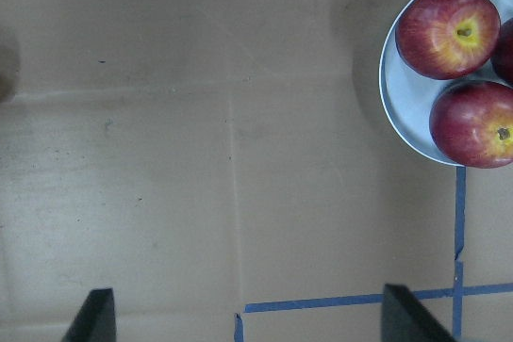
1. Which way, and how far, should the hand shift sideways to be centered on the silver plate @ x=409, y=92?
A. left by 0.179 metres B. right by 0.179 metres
B. right by 0.179 metres
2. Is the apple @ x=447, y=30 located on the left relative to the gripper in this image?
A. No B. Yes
A. No
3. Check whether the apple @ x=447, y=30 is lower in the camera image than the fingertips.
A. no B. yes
A. no
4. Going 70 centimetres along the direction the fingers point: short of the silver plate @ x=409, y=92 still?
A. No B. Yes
A. No
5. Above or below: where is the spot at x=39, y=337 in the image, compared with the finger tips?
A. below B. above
A. below
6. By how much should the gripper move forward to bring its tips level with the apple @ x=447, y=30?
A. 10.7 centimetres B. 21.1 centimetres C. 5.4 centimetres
B. 21.1 centimetres
